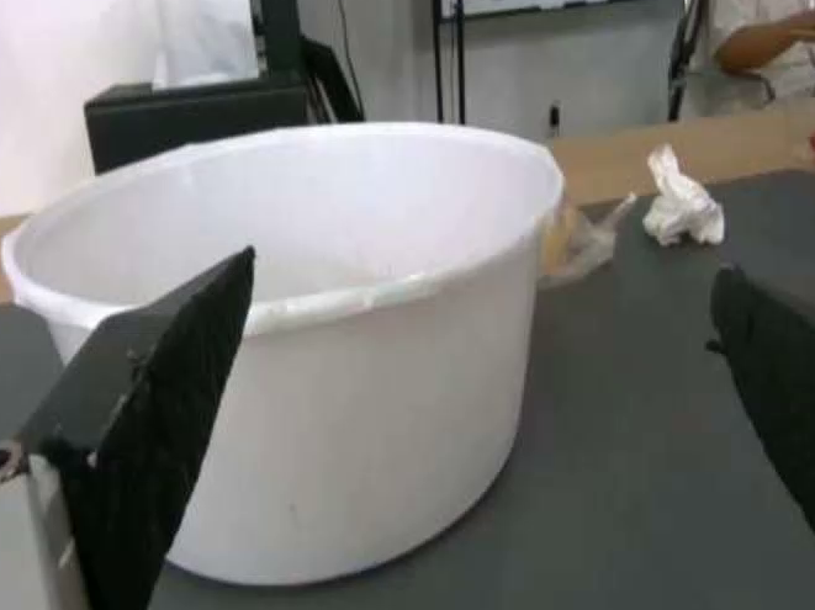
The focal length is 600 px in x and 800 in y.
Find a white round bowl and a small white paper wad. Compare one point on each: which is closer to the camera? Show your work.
White round bowl: at (338, 334), depth ~ 17.6 cm
Small white paper wad: at (684, 201), depth ~ 43.4 cm
Compare the depths: 17.6 < 43.4
Closer to the camera: white round bowl
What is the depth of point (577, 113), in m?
3.29
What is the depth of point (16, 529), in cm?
6.5
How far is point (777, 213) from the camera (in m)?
0.50
